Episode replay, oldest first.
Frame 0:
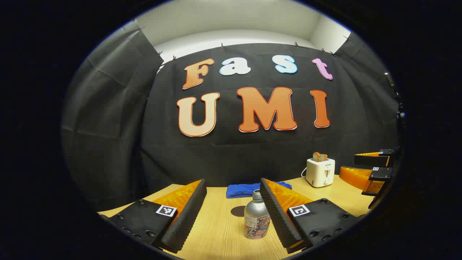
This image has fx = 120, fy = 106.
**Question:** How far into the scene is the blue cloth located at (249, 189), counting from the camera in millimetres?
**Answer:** Roughly 504 millimetres from the viewpoint.

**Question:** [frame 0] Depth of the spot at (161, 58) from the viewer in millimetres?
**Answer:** It's 929 millimetres away.

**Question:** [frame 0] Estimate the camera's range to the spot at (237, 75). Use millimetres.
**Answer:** 725 millimetres.

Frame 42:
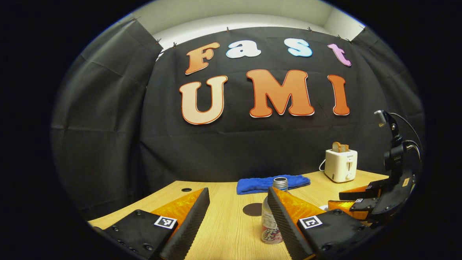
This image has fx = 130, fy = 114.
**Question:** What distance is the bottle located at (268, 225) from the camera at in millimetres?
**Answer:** Maybe 166 millimetres.

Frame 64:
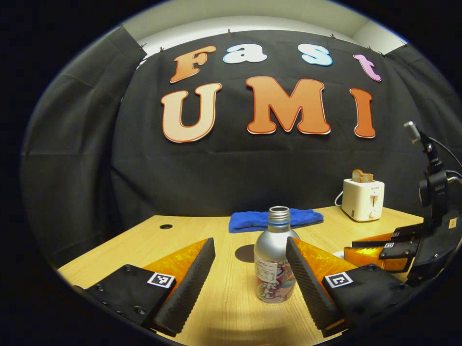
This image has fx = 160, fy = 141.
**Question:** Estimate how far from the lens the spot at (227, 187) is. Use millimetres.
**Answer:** Close to 603 millimetres.

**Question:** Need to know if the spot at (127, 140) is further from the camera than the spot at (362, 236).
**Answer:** yes

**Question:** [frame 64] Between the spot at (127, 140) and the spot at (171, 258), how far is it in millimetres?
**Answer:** 765 millimetres

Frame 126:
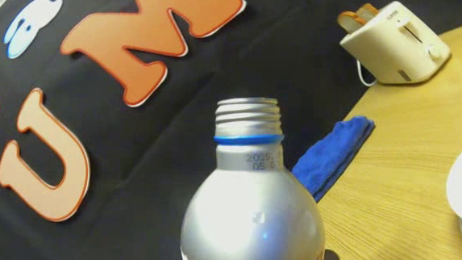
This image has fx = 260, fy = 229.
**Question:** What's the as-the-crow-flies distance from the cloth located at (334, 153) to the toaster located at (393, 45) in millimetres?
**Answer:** They're about 248 millimetres apart.

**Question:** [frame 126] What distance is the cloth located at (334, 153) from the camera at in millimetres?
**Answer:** Depth: 396 millimetres.

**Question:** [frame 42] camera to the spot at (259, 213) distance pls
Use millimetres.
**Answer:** It's about 297 millimetres away.

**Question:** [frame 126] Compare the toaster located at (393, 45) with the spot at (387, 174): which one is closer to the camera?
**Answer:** The spot at (387, 174) is in front.

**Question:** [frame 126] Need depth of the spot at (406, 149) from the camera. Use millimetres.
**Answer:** Somewhere near 281 millimetres.

